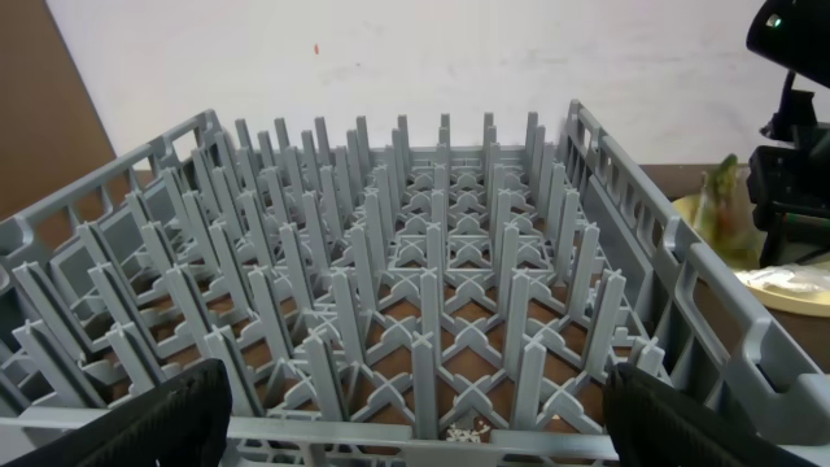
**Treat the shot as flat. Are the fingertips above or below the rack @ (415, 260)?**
below

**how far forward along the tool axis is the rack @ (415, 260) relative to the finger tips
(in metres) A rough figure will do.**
0.27 metres

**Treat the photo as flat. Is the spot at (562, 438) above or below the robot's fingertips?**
below

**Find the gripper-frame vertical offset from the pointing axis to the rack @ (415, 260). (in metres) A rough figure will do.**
down: 0.12 metres

